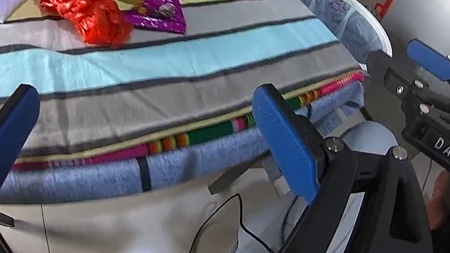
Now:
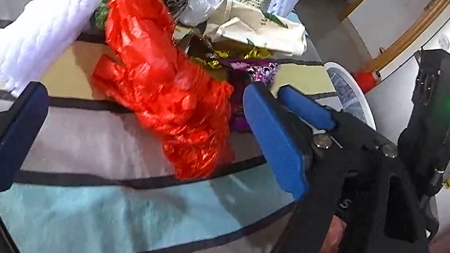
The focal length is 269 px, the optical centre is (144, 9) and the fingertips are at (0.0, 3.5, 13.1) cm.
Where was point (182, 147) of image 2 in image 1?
[79, 18]
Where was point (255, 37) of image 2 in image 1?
out of view
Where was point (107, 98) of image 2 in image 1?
[49, 14]
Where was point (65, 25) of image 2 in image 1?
out of view
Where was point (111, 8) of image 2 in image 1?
out of view
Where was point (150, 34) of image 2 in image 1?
out of view
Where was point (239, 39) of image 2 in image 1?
out of view
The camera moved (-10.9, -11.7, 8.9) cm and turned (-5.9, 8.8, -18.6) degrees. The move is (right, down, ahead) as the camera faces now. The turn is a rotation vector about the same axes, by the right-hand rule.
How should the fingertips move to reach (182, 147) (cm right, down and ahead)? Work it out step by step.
In image 1: (79, 18)
Lens distortion: too large to triangulate
Depth by eye ≈ 13.3 cm
Right of the camera ≈ 2.1 cm
Down from the camera ≈ 7.6 cm
Offset = (right, down, depth) − fingertips = (2.1, 7.6, 13.3) − (0.0, 3.5, 13.1) = (2.1, 4.1, 0.2) cm
Between the fingers? no
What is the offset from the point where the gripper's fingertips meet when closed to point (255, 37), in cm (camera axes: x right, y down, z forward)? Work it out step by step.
In image 1: out of view, so can't triangulate
Depth by eye ≈ 21.3 cm
Right of the camera ≈ 9.4 cm
Down from the camera ≈ 2.4 cm
Offset = (right, down, depth) − fingertips = (9.4, 2.4, 21.3) − (0.0, 3.5, 13.1) = (9.4, -1.1, 8.2) cm
Between the fingers? no
